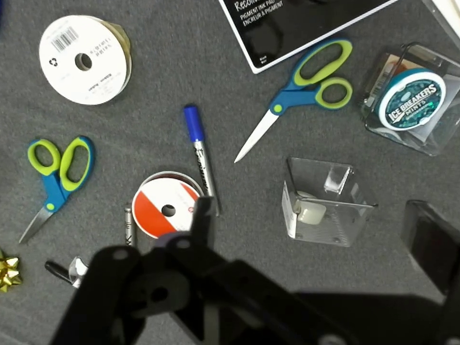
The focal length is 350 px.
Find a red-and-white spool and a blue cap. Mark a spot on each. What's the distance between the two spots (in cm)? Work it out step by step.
Red-and-white spool: at (169, 190), depth ~ 47.7 cm
Blue cap: at (191, 111), depth ~ 44.4 cm
Offset in the image plane ~ 10.7 cm
Depth offset = 47.7 - 44.4 = 3.3 cm
Total distance = sqrt(offset in the image plane**2 + depth offset**2) = sqrt(10.7**2 + 3.3**2) = 11.2 cm
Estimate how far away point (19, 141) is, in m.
0.465
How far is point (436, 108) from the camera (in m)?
0.423
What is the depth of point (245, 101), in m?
0.455
